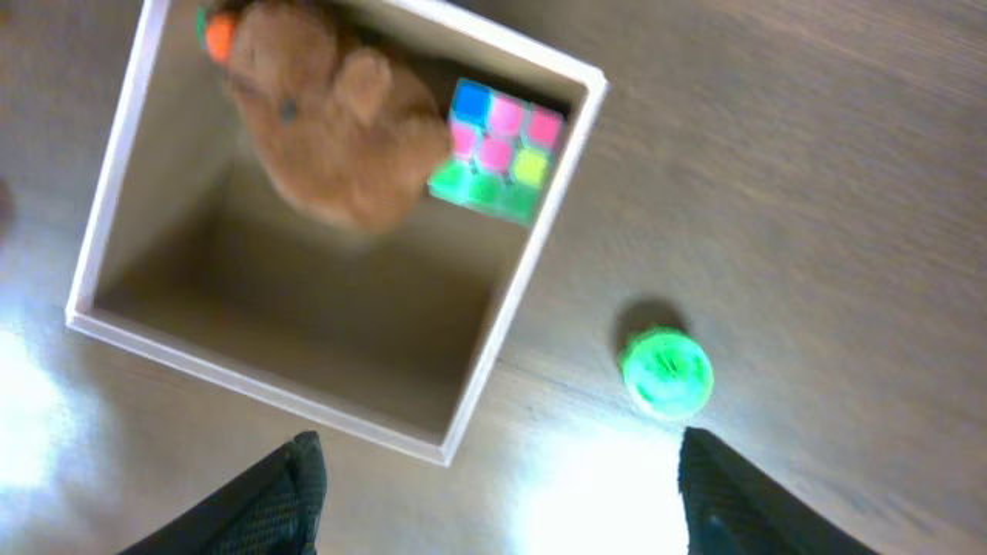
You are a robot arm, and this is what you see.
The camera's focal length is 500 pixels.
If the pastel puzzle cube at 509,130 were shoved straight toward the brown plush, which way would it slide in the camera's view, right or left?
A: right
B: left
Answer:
B
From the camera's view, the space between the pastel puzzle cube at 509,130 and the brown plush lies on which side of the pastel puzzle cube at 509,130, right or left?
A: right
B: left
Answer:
B
